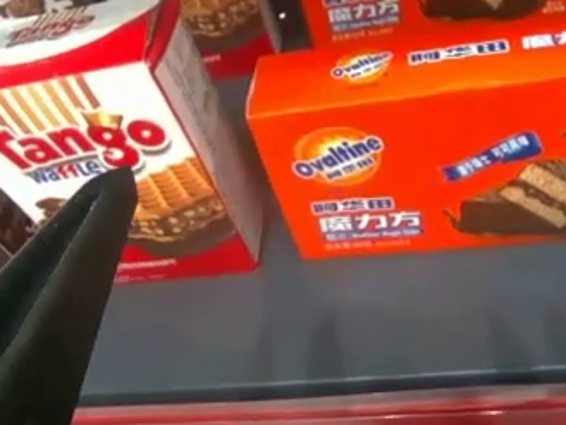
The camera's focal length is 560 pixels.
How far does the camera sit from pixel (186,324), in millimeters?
Depth: 283 millimeters.
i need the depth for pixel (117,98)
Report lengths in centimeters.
It's roughly 20.9 centimeters from the lens.
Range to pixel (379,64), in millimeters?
Estimated at 216 millimeters.
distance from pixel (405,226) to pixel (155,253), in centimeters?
Around 12.2 centimeters.
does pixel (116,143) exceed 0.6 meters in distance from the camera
Nope.
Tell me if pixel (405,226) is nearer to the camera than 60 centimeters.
Yep.
